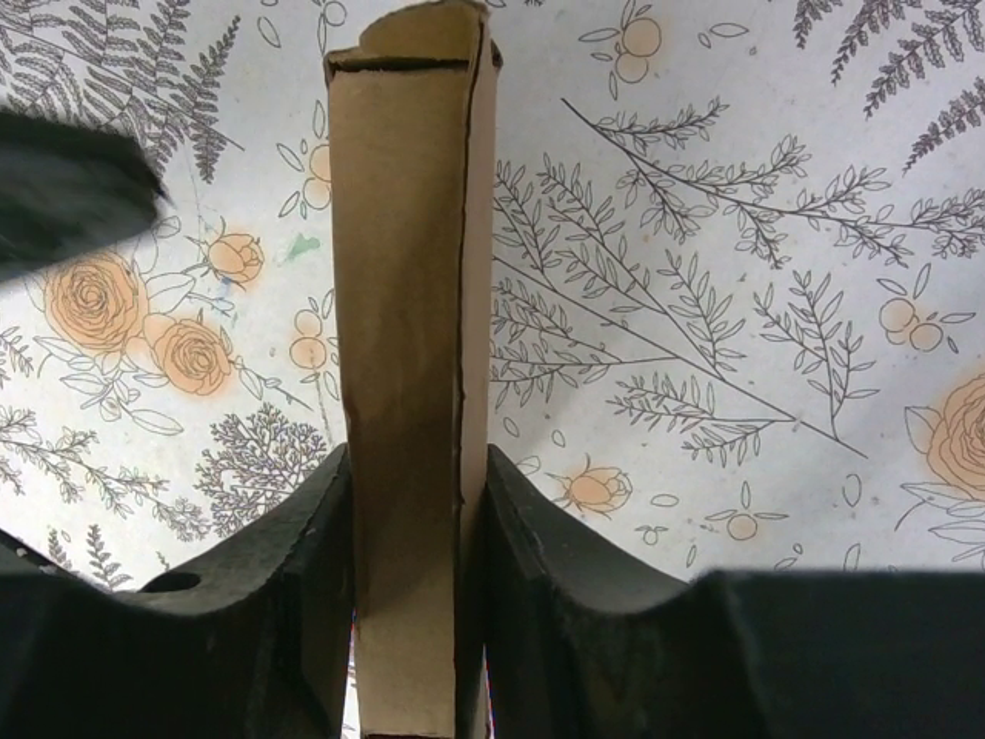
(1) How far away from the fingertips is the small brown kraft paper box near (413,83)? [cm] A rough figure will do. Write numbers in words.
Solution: Eight centimetres.
